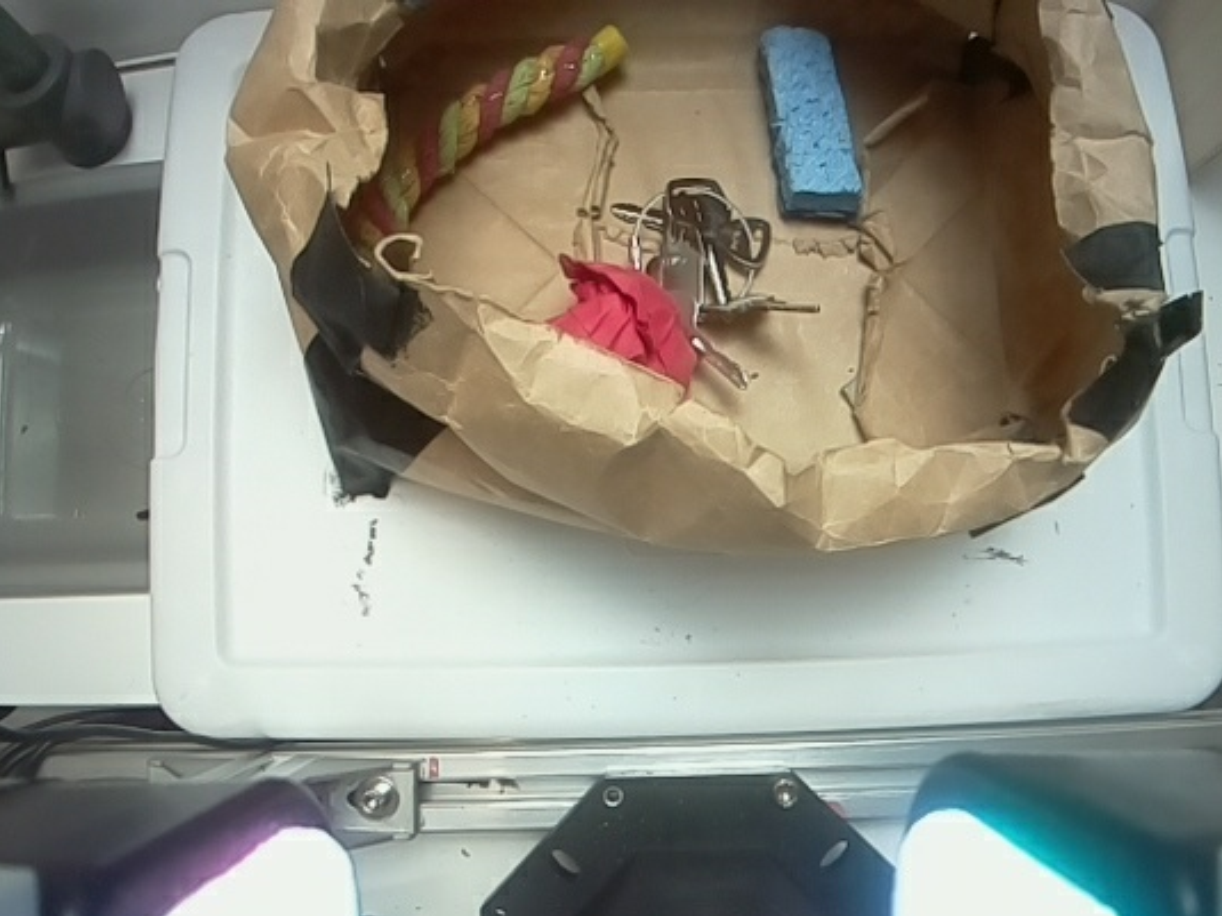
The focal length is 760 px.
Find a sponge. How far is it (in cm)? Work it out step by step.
Position in the image: (812, 119)
Opposite edges: (769, 132), (850, 118)
Span in pixels = sqrt((850 - 769)^2 + (132 - 118)^2) = 82 px
Physical span ≈ 3.0 cm
Distance from the camera = focal length * physical span / span in pixels = 760 * 3.0 / 82 = 27.8 cm
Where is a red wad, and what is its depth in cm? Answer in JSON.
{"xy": [633, 320], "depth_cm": 24.3}
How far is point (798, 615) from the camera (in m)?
0.28
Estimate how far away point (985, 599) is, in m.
0.28
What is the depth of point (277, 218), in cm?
19.2
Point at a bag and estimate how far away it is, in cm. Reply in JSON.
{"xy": [661, 469], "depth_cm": 19.5}
